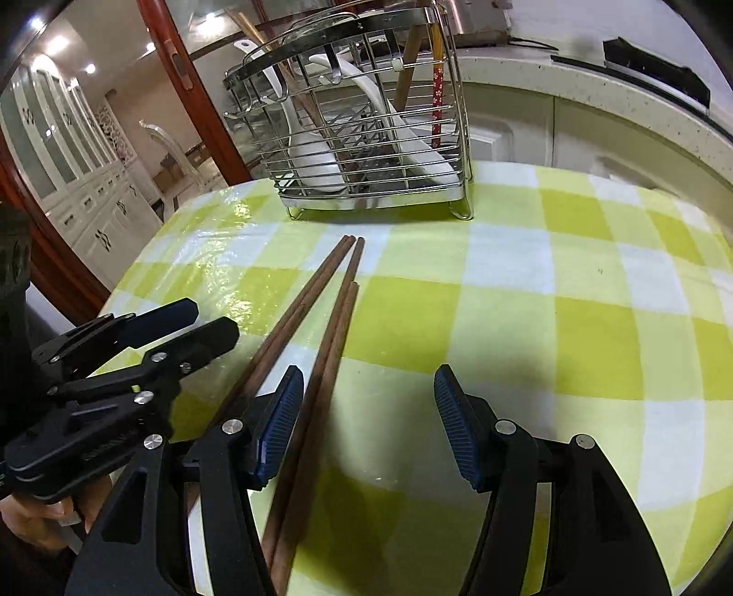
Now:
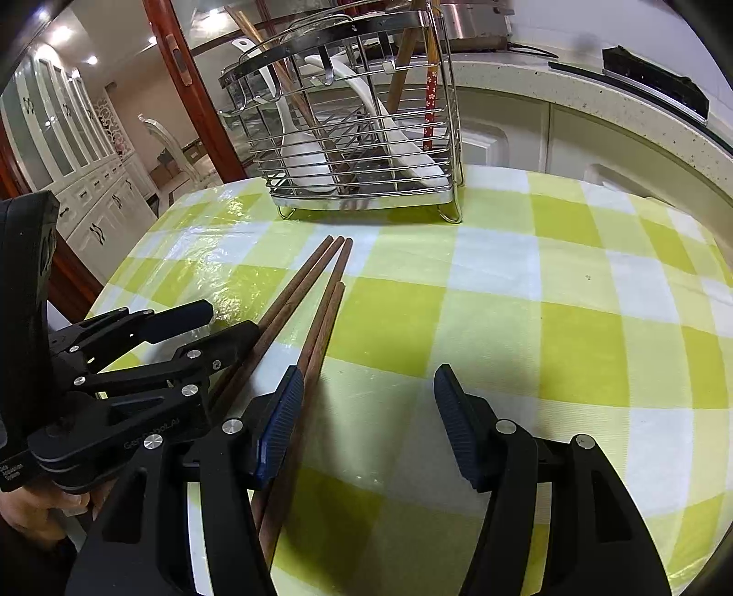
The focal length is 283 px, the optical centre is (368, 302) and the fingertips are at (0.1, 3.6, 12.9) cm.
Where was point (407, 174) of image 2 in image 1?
[417, 171]
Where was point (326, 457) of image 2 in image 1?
[341, 457]
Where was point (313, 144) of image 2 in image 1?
[321, 144]
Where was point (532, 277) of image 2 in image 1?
[545, 272]
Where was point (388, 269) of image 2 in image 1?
[402, 268]
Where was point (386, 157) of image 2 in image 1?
[395, 155]
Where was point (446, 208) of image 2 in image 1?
[457, 205]
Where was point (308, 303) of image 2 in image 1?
[322, 304]
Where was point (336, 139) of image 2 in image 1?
[344, 138]
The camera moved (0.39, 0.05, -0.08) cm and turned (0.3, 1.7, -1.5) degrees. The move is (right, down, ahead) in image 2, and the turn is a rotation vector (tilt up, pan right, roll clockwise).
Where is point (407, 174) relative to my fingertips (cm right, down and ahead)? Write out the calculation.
Same point in image 1: (417, 171)
Lens distortion: small
Without the rotation = (417, 171) rotated by (-0.3, -1.7, 1.5) degrees = (412, 175)
Shift in x = 412 - 407 = 5 px, too small to triangulate
Estimated depth: about 16.8 cm
Right of the camera: about 2.5 cm
Down from the camera: about -8.3 cm
Offset = (right, down, depth) - fingertips = (2.5, -8.3, 16.8) - (0.1, 3.6, 12.9) = (2.4, -11.9, 3.9) cm
Is that point where the fingertips would close? no
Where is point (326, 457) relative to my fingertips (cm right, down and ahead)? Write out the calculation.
Same point in image 1: (341, 457)
Lens distortion: too large to triangulate
Estimated depth: about 11.5 cm
Right of the camera: about -1.9 cm
Down from the camera: about 7.1 cm
Offset = (right, down, depth) - fingertips = (-1.9, 7.1, 11.5) - (0.1, 3.6, 12.9) = (-2.0, 3.5, -1.4) cm
Is that point where the fingertips would close? no
